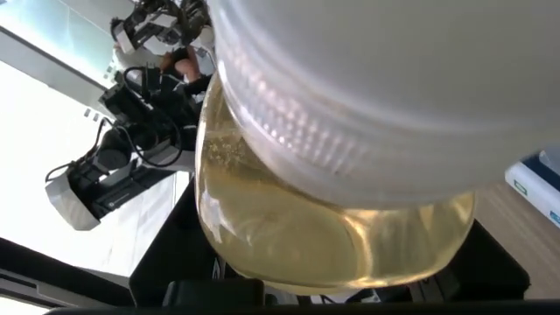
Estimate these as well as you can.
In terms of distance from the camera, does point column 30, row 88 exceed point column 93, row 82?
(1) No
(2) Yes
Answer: 1
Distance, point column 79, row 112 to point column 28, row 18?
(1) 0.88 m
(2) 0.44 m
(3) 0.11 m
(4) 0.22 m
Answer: 1
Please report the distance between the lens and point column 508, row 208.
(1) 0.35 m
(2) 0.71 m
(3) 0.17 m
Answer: 1
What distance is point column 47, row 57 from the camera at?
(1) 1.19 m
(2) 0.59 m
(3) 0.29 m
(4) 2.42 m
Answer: 4
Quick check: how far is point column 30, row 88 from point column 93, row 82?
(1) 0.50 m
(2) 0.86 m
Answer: 1
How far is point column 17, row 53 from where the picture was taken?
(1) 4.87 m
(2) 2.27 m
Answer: 2
